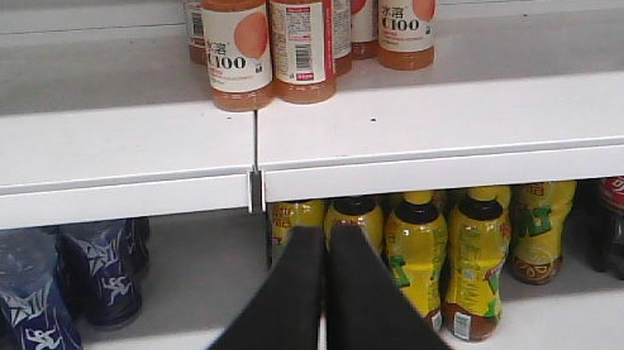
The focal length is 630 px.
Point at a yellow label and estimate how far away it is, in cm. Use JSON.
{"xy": [477, 243], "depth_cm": 66.4}
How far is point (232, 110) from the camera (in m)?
0.620
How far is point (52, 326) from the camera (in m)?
0.671
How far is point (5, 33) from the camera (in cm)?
79.6
